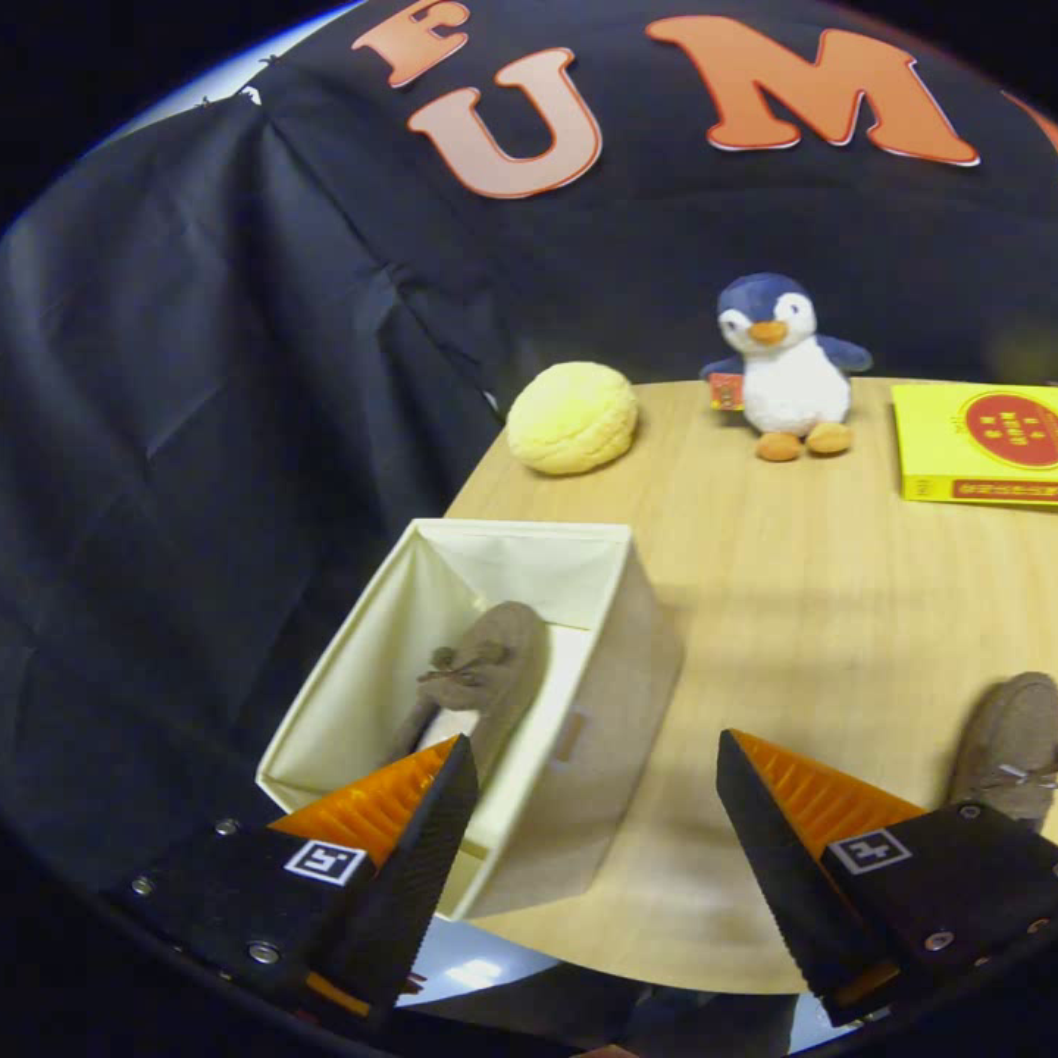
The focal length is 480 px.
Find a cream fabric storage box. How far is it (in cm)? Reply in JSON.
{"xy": [603, 691], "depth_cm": 24.5}
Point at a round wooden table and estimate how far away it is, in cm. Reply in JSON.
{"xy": [816, 617], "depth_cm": 36.9}
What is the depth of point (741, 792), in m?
0.113
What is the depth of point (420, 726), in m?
0.380
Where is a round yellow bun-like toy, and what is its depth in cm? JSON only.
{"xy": [570, 418], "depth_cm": 51.7}
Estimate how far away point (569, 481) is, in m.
0.590
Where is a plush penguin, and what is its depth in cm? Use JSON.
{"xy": [786, 366], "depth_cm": 43.2}
